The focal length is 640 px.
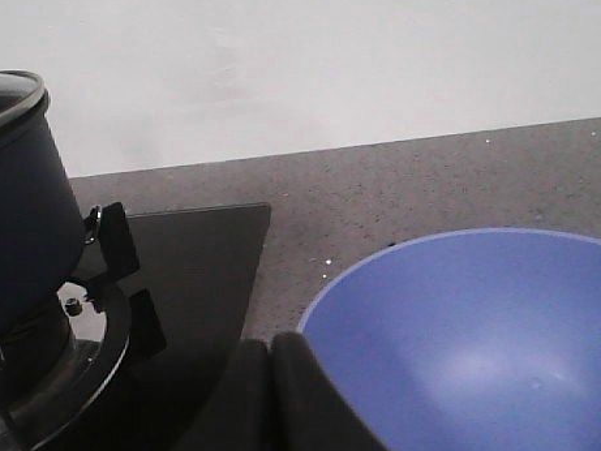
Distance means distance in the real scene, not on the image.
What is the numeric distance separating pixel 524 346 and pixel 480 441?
49mm

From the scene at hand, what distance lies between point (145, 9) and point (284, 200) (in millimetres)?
197

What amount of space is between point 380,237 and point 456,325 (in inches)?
5.65

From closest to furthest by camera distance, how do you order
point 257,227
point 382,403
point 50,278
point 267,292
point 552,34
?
point 382,403, point 50,278, point 267,292, point 257,227, point 552,34

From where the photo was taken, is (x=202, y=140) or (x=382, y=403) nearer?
(x=382, y=403)

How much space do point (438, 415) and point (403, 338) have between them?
3.5cm

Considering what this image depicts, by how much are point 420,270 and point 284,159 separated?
302 mm

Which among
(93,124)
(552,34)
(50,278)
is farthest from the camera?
(93,124)

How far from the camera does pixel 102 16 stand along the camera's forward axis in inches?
20.58

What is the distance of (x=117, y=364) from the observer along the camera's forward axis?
1.112ft

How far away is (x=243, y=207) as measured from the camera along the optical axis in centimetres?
48.5

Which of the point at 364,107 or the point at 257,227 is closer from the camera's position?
the point at 257,227

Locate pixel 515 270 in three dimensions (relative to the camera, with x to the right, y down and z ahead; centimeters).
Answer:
(9.3, 1.9, 28.3)

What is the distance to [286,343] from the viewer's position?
10.9cm

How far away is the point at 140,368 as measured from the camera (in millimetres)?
341

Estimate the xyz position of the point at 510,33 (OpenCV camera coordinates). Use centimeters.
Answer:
(17.0, -15.7, 52.7)

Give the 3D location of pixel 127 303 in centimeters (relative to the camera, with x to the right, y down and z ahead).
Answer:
(-10.4, 4.7, 38.1)

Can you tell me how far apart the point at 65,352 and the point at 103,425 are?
5.9 cm

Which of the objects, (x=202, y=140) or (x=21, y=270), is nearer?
(x=21, y=270)

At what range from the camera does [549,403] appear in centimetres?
27.8

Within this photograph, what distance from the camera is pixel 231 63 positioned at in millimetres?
541

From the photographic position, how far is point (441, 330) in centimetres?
29.2

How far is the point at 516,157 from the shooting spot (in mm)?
502
